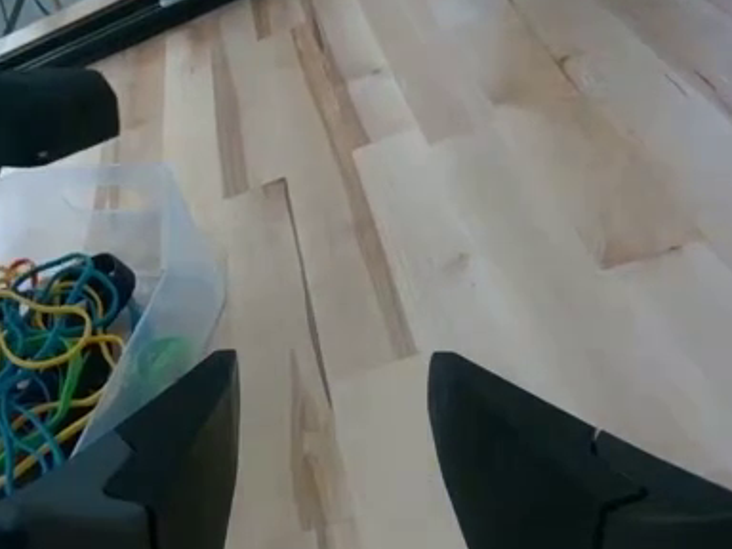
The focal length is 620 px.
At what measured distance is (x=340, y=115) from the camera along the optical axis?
0.412m

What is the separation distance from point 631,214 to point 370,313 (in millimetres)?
129

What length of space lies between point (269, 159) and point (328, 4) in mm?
185

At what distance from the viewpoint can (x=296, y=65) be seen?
46.6 cm

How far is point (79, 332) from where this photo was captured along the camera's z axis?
27.6 centimetres

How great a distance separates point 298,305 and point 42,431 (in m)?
0.135

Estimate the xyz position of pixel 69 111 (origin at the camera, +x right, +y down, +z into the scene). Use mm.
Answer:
(-105, -58, 206)

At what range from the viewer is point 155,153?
44.8cm

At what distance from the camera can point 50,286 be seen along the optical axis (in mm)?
294

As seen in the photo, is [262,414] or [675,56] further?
[675,56]

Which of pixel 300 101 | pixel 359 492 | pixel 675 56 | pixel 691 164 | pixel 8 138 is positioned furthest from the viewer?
pixel 300 101

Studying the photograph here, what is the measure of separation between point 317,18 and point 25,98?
347 mm

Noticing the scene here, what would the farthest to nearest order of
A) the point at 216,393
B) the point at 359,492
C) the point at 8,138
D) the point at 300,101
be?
1. the point at 300,101
2. the point at 359,492
3. the point at 8,138
4. the point at 216,393

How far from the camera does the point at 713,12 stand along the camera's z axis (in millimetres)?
375

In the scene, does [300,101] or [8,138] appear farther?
[300,101]

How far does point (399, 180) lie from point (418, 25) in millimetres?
159

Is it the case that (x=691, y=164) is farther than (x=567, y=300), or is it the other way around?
(x=691, y=164)

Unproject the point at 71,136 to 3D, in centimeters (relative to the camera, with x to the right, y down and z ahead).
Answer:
(-10.5, -5.0, 20.8)

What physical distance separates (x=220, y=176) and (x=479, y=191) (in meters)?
0.173

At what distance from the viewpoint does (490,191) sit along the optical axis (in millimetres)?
334

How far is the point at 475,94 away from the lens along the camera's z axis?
388 mm

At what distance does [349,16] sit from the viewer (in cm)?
49.0

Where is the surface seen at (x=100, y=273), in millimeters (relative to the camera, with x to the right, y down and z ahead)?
(-137, 0, 302)
